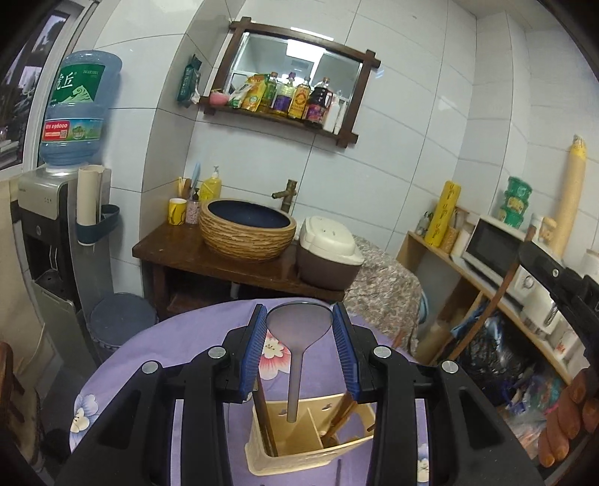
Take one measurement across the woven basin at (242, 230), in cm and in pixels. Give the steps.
True size ~ 33.8 cm
Opposite edges: (200, 221), (291, 240)
Apparent size = sqrt((291 - 200)**2 + (240 - 221)**2) = 93 px
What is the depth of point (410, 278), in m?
0.854
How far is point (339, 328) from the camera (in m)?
0.099
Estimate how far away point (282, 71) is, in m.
0.863
